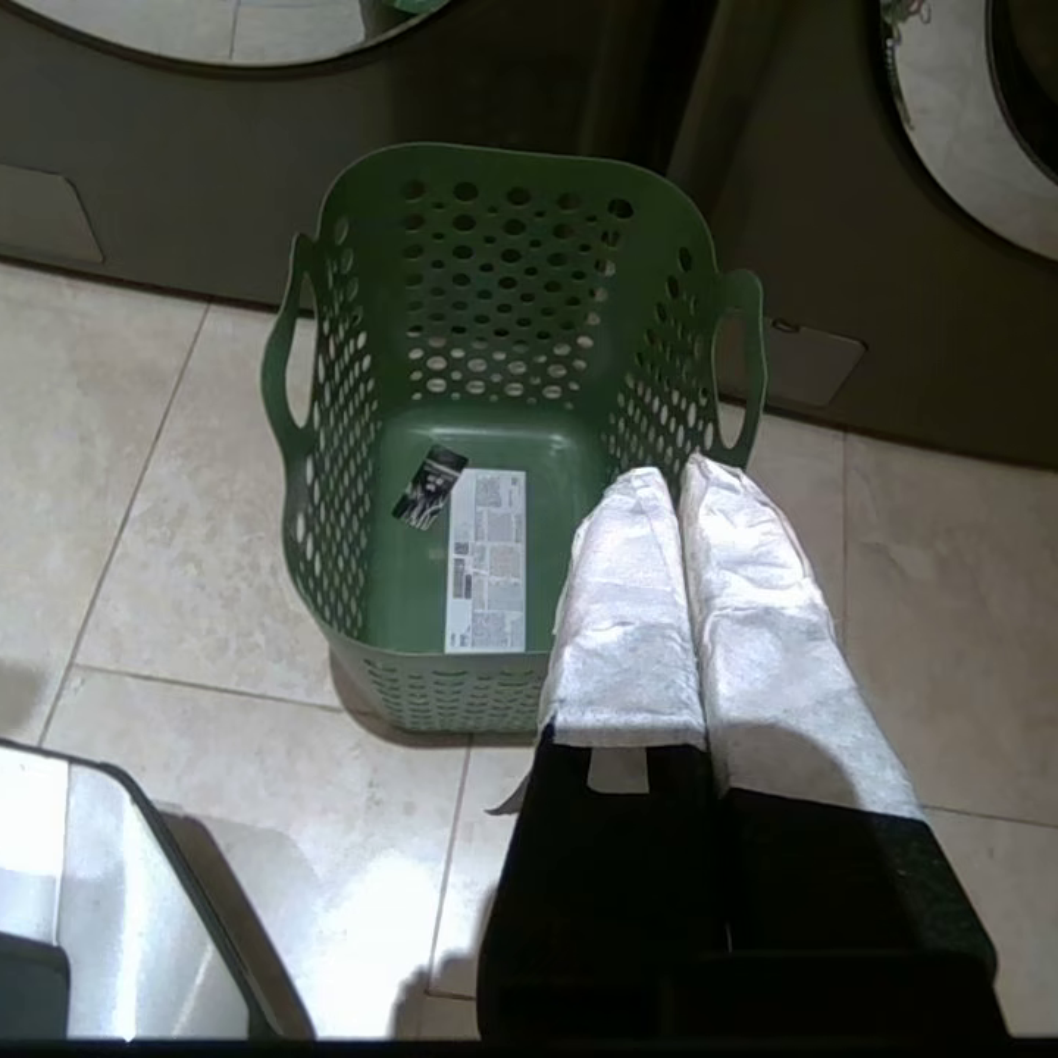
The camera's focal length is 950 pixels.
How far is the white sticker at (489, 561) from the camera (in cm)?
89.0
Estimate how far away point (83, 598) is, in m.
0.81
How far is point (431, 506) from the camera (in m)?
0.90
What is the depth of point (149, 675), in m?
0.79
